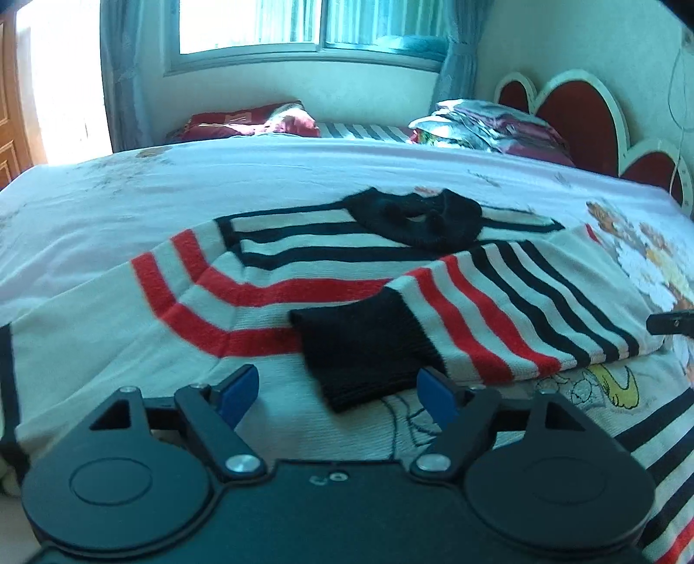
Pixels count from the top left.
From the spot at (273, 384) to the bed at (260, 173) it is 30 centimetres.
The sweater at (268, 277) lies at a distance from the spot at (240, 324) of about 5 centimetres.
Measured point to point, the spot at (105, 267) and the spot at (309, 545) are 29 centimetres apart.
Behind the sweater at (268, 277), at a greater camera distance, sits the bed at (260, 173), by 14 centimetres.
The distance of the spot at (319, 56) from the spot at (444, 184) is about 161 centimetres.
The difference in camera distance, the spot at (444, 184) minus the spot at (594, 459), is 35 centimetres.
